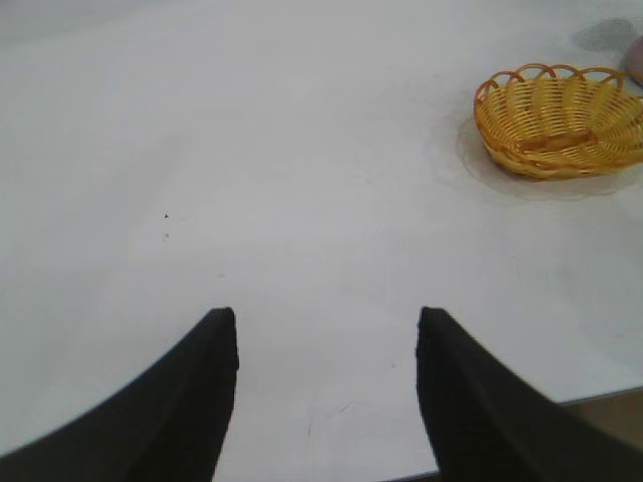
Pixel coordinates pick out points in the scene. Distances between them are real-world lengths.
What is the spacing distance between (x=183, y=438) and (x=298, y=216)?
1.120ft

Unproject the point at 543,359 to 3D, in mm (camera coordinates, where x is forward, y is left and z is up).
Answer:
(354, -146, -90)

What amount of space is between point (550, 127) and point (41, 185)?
1.452 feet

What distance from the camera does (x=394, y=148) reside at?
1.538 ft

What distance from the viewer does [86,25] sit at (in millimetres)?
567

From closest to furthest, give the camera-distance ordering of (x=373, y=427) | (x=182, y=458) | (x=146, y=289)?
(x=182, y=458) < (x=373, y=427) < (x=146, y=289)

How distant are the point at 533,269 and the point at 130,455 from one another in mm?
377

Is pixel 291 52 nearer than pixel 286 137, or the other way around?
pixel 286 137

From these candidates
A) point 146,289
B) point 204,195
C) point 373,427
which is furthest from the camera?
point 204,195

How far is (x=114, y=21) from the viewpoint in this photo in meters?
0.571

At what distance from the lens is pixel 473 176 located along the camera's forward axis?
1.479ft

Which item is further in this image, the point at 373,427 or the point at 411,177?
the point at 411,177

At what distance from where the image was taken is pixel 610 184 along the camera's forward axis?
44.7 centimetres

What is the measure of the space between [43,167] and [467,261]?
362 mm

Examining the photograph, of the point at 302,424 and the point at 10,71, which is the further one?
the point at 10,71

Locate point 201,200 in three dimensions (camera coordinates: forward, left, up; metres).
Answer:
(0.430, 0.105, 0.023)

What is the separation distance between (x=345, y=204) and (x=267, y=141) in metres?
0.100

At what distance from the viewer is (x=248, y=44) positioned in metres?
0.553

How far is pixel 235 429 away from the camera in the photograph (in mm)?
325

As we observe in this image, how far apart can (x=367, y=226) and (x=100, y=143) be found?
0.250 metres

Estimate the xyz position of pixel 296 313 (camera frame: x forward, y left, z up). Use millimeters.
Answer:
(371, 22, -62)

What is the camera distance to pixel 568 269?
39.6cm

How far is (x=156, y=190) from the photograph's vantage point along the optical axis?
1.429 feet
